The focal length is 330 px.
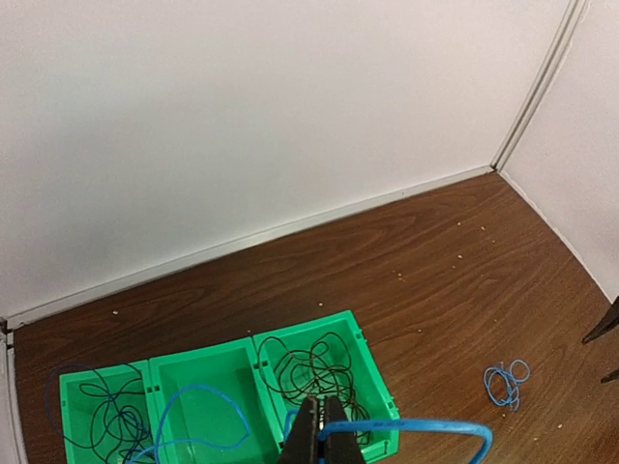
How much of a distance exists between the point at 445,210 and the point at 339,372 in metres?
0.407

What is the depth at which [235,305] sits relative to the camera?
453 mm

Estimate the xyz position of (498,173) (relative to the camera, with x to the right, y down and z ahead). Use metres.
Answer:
(0.478, -0.180, 0.757)

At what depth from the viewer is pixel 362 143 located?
517 mm

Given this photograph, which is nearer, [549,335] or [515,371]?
[515,371]

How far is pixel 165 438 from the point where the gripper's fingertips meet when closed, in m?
0.267

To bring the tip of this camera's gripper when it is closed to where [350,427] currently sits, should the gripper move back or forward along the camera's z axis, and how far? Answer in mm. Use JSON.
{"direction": "back", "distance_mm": 22}

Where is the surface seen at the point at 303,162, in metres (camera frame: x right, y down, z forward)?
(-0.022, -0.120, 0.487)

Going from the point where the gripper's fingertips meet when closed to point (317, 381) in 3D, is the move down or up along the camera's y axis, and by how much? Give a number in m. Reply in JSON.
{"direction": "down", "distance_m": 0.125}

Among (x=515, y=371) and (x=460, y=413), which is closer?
(x=460, y=413)

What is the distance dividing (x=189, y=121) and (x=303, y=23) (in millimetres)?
175

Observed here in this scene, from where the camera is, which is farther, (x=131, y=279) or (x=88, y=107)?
(x=131, y=279)

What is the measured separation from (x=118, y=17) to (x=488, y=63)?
0.596 metres

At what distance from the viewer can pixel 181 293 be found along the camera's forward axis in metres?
0.452

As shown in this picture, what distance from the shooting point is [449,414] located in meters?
0.384

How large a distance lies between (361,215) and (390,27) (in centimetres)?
33.1

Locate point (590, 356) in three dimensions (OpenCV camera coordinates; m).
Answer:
(0.530, 0.222, 0.452)

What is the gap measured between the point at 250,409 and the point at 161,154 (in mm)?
332

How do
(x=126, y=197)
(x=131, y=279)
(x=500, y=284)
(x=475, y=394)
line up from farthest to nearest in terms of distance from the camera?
(x=500, y=284)
(x=131, y=279)
(x=475, y=394)
(x=126, y=197)

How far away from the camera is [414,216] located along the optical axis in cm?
61.3

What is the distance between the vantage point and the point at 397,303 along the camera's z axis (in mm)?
488

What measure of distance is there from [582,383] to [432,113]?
57.3 centimetres

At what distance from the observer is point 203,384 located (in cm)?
37.2

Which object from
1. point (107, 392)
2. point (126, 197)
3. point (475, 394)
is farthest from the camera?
point (475, 394)

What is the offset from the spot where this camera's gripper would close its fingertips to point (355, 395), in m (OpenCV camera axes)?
(0.047, 0.143, 0.289)

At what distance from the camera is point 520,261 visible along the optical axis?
22.70 inches

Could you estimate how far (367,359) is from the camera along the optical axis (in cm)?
34.8
